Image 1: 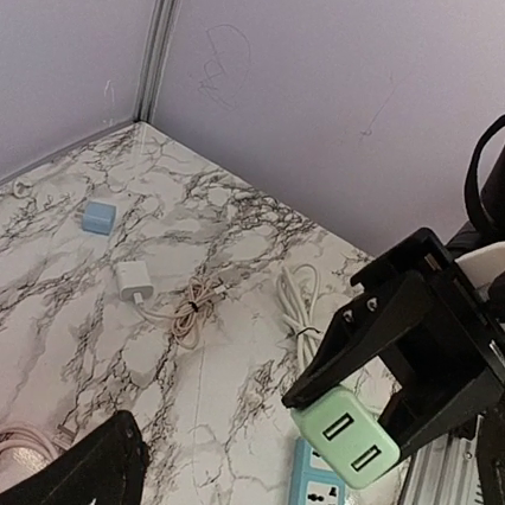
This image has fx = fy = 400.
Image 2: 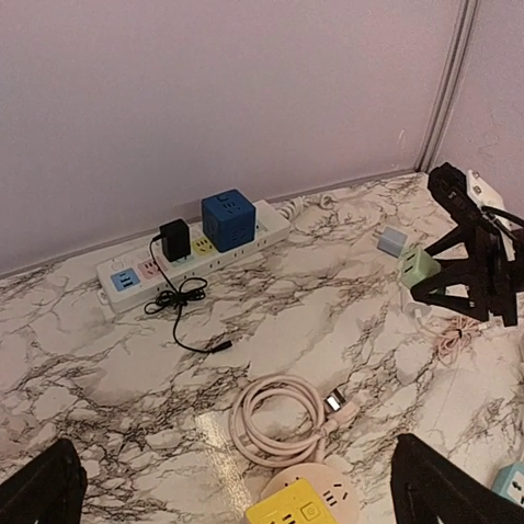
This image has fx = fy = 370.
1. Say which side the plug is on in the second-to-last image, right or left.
right
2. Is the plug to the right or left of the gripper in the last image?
right
